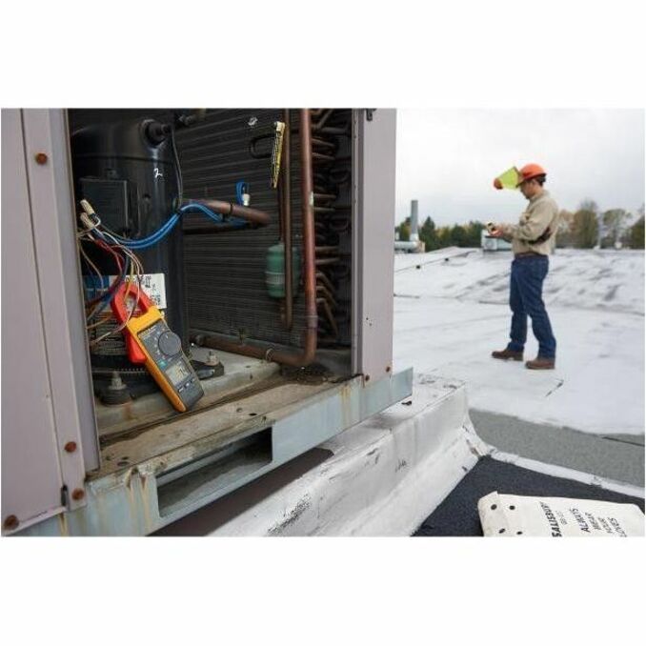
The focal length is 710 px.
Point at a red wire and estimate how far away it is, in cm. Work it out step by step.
Pixel: (119, 272)
Endpoints: (97, 302), (111, 247)
Span in the image = √((111 - 97)² + (302 - 247)²) = 57 px
True span ≈ 9.8 cm
Distance = focal length · true span / span in the image = 710 · 9.8 / 57 = 122.1 cm
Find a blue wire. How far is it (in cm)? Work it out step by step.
Pixel: (173, 222)
Endpoints: (109, 243), (240, 203)
Span in the image = √((240 - 109)² + (243 - 203)²) = 137 px
True span ≈ 25.1 cm
Distance = focal length · true span / span in the image = 710 · 25.1 / 137 = 130.1 cm
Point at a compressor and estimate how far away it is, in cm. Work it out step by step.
Pixel: (137, 228)
Endpoints: (129, 399), (140, 116)
Span in the image = √((140 - 129)² + (399 - 116)²) = 283 px
True span ≈ 51.4 cm
Distance = focal length · true span / span in the image = 710 · 51.4 / 283 = 129.0 cm
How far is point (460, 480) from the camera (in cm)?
175.0
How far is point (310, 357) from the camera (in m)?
1.518
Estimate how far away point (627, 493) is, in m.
1.663
